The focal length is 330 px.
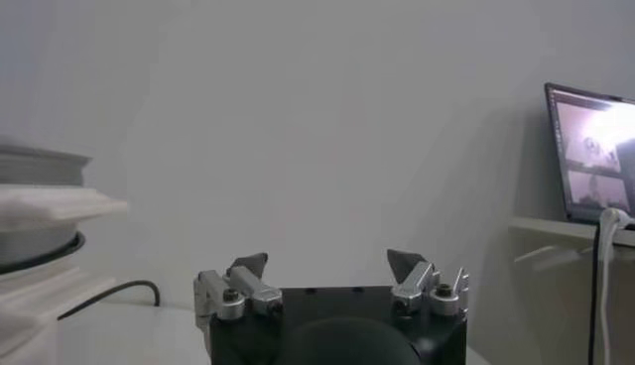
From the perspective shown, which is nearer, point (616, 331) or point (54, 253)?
point (54, 253)

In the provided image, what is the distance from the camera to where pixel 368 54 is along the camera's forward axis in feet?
1.86

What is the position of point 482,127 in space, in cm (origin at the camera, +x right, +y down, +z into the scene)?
(29.9, -11.2, 59.7)

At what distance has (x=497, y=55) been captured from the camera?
60.2 centimetres

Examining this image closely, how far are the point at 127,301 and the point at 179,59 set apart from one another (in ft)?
1.30

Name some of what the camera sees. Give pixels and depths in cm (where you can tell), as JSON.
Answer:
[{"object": "black cable", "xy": [106, 294]}, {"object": "laptop", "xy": [590, 154], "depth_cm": 53.9}]

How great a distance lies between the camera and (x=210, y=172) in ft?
1.75

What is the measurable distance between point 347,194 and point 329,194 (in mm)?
31

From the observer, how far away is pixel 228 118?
1.761ft

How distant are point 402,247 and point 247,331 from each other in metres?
0.47

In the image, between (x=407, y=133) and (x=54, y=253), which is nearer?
(x=54, y=253)

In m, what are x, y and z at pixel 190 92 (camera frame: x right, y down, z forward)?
(-0.211, -0.155, 0.529)

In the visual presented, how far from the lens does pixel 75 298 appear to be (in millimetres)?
202

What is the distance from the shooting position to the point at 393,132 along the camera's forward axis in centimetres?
57.3

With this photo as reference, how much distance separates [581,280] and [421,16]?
50.1cm

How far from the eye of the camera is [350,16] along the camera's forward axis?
56.2 cm

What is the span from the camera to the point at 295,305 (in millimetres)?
154
